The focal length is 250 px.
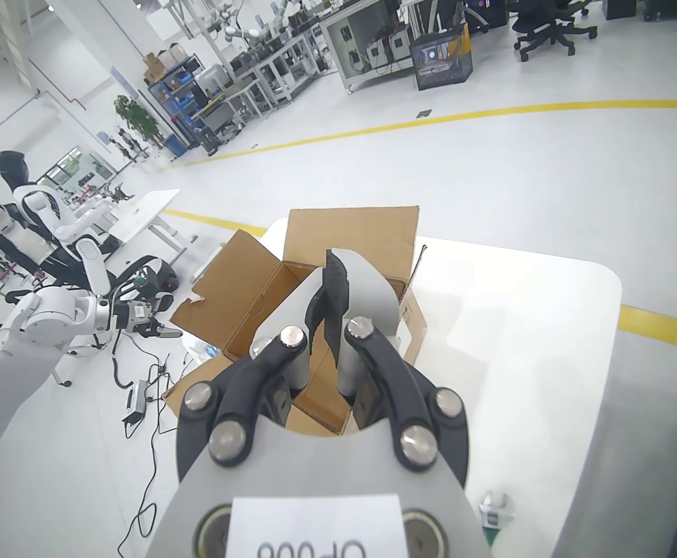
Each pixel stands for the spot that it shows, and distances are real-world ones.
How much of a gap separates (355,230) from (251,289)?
255 mm

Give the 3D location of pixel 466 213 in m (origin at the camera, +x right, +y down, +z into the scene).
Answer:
(0.822, -0.327, 1.481)

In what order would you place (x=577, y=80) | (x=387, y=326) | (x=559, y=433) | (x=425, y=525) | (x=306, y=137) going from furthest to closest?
(x=306, y=137) > (x=577, y=80) > (x=559, y=433) > (x=387, y=326) > (x=425, y=525)

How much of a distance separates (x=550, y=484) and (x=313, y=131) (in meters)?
3.824

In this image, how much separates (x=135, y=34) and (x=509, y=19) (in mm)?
6621

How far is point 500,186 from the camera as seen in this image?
1496mm

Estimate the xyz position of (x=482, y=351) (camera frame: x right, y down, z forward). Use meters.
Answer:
(0.277, 0.149, 0.442)

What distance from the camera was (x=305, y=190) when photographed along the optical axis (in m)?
2.508

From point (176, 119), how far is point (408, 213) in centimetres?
636.4

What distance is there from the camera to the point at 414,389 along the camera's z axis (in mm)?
68

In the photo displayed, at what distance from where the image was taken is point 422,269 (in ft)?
1.973

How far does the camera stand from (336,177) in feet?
7.903

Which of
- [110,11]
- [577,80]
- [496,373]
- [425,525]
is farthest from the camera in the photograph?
[110,11]

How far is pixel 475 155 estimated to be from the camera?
5.782ft

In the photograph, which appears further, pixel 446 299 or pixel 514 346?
pixel 446 299

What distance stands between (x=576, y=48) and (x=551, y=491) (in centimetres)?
364.0

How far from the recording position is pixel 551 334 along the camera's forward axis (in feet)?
1.288

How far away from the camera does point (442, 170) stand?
1823 millimetres

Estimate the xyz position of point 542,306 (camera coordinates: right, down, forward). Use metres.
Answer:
(0.378, 0.068, 0.424)

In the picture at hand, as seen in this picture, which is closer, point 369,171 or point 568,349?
point 568,349

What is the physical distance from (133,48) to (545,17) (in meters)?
6.851

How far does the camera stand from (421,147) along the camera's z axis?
2113mm

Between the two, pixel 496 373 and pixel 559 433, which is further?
pixel 496 373
